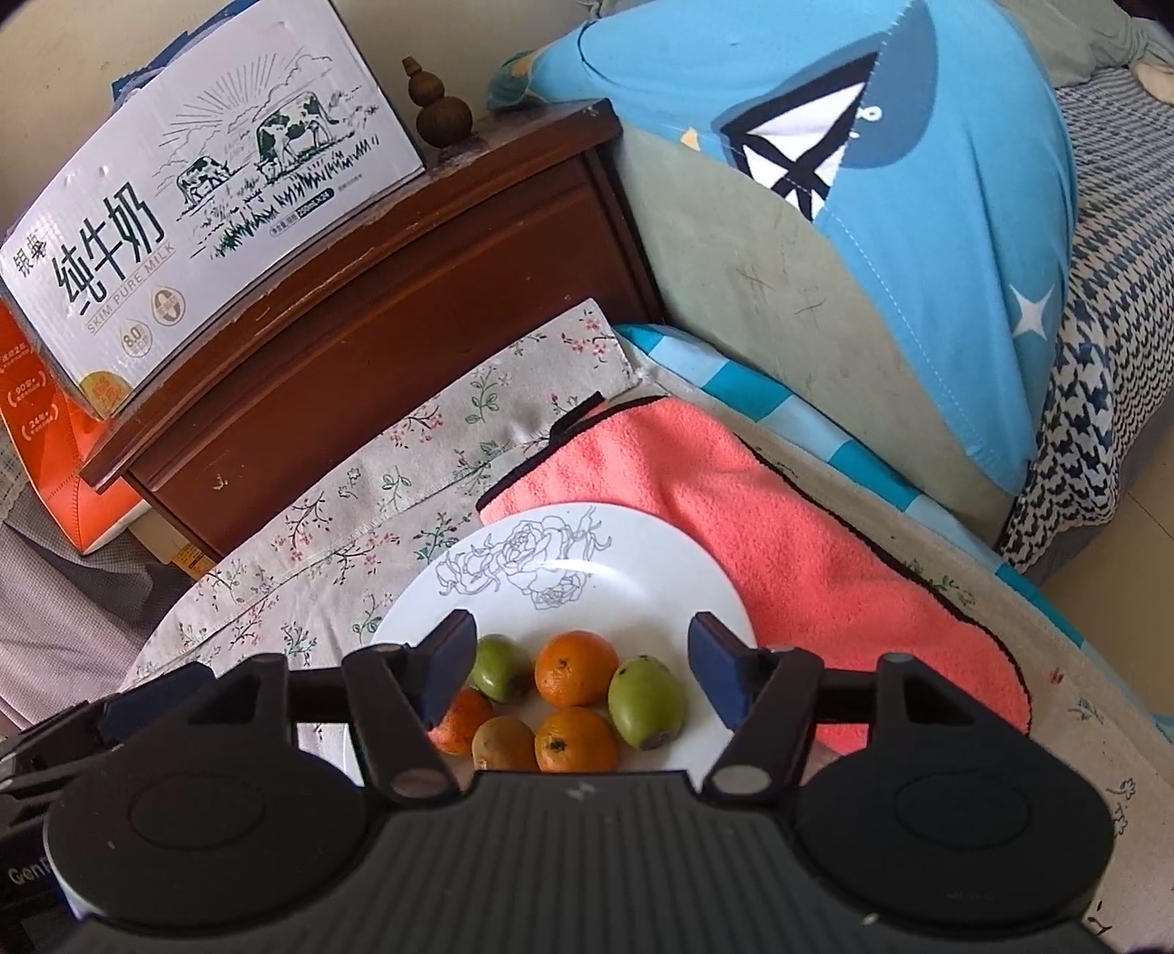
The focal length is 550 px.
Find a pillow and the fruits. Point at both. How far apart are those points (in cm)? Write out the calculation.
Pillow: pixel (918, 221), depth ~ 14.7 cm
Fruits: pixel (577, 668), depth ~ 20.0 cm
Gap in the image plane ~ 20.1 cm
Depth gap = 20.0 - 14.7 = 5.3 cm
Straight-line distance = sqrt(gap in the image plane**2 + depth gap**2) = sqrt(20.1**2 + 5.3**2) = 20.8 cm
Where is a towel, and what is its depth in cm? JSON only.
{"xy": [771, 529], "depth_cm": 21.8}
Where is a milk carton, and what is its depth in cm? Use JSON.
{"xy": [206, 199], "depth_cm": 28.6}
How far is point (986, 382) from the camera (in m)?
0.16
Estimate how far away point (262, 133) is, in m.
0.28
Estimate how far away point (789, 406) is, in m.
0.31
